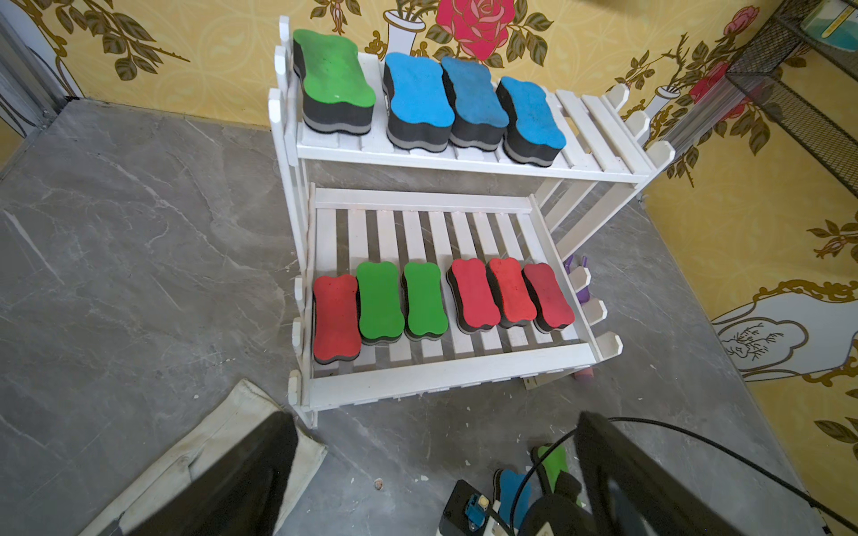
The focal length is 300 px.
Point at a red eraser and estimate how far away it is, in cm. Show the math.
Location: (335, 291)
Endpoints: (333, 277), (338, 359)
Size in the image = √((338 − 333)² + (359 − 277)²) = 82 px
True size ≈ 6.7 cm
Depth = focal length × true size / size in the image = 300 × 6.7 / 82 = 24.5 cm
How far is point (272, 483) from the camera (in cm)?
8.8
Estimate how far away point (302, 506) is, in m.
0.300
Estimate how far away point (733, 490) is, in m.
0.424
